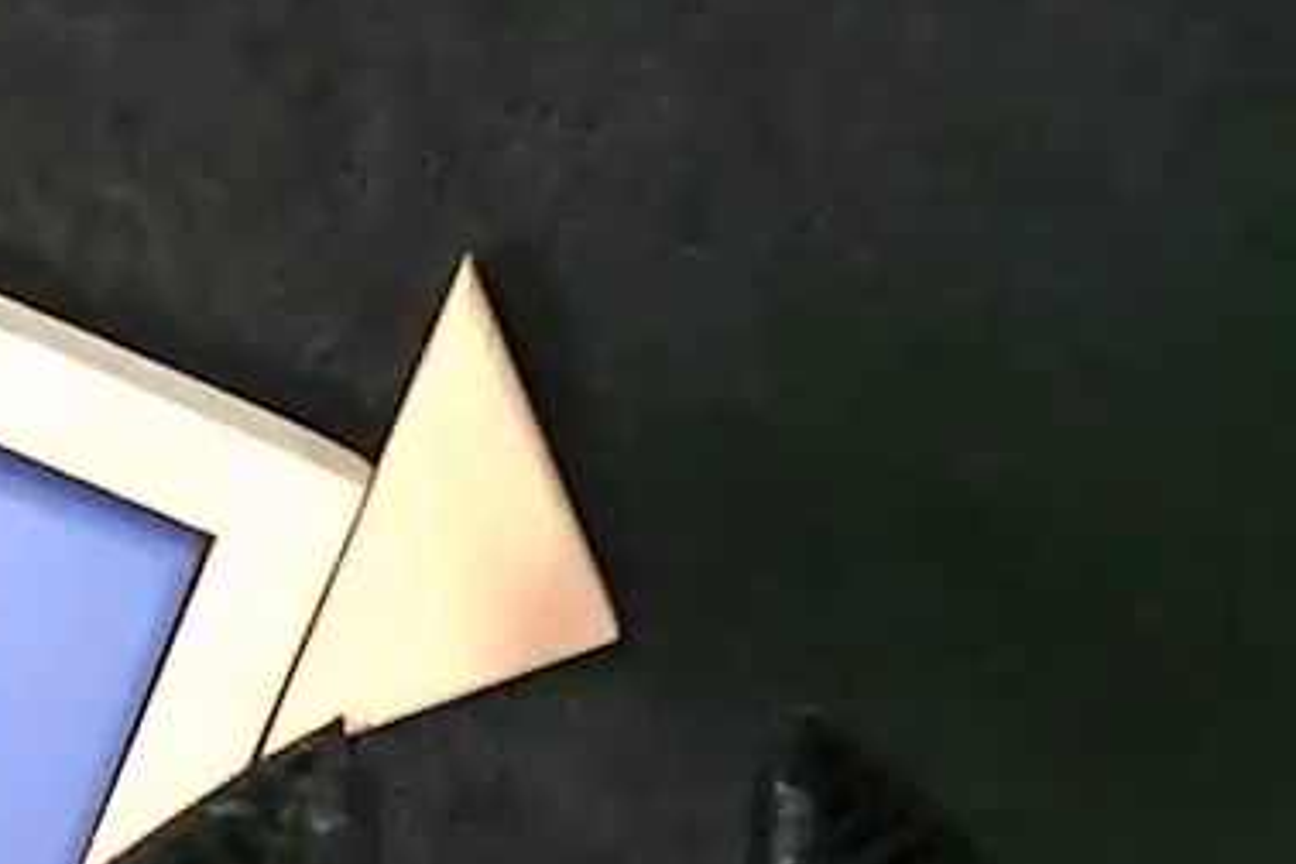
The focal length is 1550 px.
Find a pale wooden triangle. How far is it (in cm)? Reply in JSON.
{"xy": [454, 540], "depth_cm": 13.4}
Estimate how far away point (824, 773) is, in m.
0.120
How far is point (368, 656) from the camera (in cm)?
13.9
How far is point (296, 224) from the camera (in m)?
0.132
